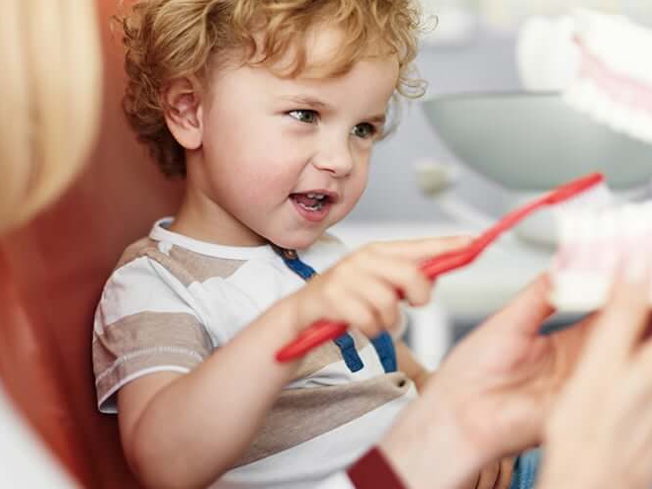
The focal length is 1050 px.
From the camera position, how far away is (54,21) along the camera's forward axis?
1.68 feet

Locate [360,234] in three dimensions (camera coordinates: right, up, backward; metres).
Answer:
(0.06, 0.02, -1.85)

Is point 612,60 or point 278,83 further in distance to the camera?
point 278,83

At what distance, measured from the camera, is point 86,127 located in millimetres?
521

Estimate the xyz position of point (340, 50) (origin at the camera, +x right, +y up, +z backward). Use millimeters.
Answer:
(12, 161, -872)

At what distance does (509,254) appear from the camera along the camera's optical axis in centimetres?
171

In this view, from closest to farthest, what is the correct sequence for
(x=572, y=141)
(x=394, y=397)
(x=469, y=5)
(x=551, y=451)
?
(x=551, y=451) < (x=394, y=397) < (x=572, y=141) < (x=469, y=5)

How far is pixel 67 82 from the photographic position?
512 millimetres

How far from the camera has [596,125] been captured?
131 cm

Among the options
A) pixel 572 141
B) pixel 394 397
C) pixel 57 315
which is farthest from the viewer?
pixel 572 141

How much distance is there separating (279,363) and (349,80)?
32cm

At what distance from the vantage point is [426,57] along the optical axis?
7.23ft

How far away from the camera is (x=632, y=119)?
0.59m

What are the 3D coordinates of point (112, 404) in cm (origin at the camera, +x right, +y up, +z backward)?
(-16, -12, -78)

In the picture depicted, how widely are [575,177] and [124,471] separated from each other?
0.74 m

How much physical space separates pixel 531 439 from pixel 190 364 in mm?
252

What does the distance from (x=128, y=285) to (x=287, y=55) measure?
23cm

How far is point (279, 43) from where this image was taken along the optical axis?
86 cm

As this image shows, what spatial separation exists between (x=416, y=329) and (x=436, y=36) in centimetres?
75

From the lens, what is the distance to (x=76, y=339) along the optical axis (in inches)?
31.0

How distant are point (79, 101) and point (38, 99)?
0.06 ft

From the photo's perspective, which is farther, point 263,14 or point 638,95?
point 263,14

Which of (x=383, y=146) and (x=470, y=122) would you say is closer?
(x=470, y=122)
